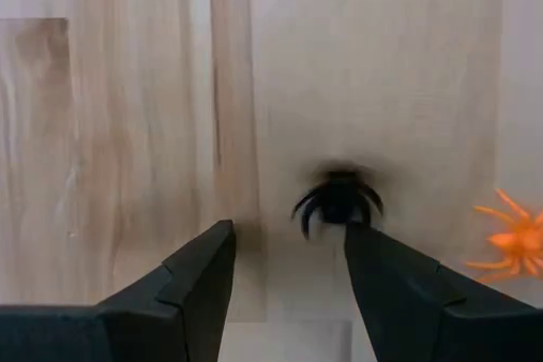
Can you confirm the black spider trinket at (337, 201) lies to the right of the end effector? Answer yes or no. Yes
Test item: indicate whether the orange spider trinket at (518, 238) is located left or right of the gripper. right
